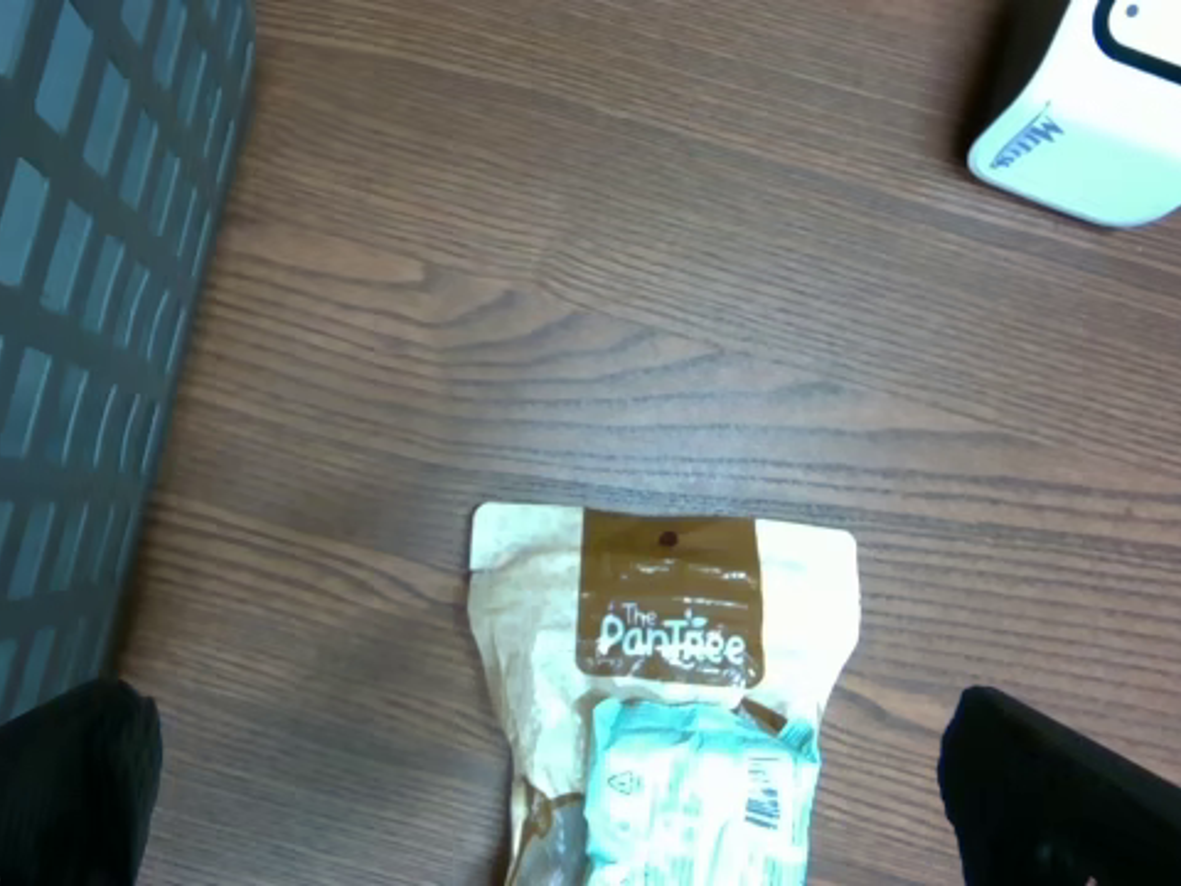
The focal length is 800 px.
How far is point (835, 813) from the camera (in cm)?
32.8
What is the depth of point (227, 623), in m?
0.323
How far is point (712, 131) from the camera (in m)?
0.357
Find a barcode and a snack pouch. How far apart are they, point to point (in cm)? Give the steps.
Barcode: pixel (763, 810), depth ≈ 26.8 cm
Snack pouch: pixel (665, 626), depth ≈ 29.6 cm
Gap across the image ≈ 6.3 cm
Depth gap = 29.6 - 26.8 = 2.8 cm
Straight-line distance = √(gap across the image² + depth gap²) = √(6.3² + 2.8²) = 6.9 cm
